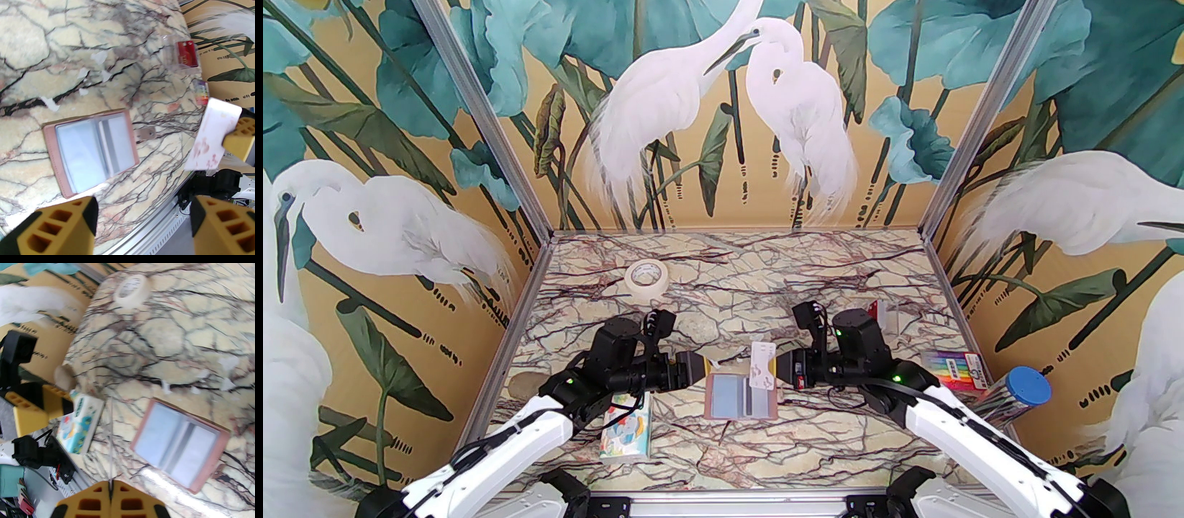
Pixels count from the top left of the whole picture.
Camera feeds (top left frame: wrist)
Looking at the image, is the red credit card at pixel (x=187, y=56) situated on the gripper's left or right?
Right
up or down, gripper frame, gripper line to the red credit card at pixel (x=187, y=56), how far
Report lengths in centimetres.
Up: 5.1 cm
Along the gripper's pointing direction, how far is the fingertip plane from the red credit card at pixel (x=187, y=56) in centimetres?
Roughly 41.1 cm
